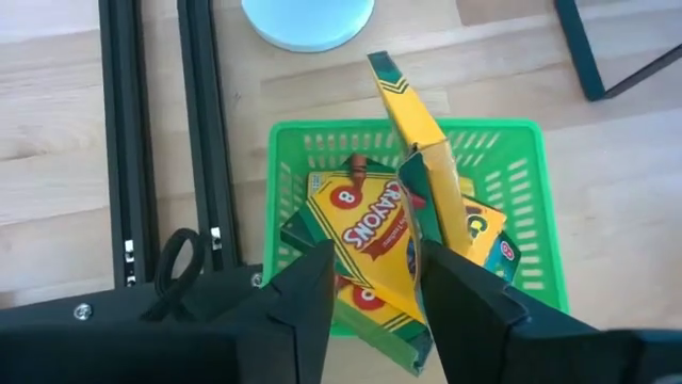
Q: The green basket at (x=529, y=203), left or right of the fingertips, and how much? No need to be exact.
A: Estimate: 10 centimeters to the right.
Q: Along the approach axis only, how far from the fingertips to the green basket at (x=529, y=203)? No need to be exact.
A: It's 9 centimeters.
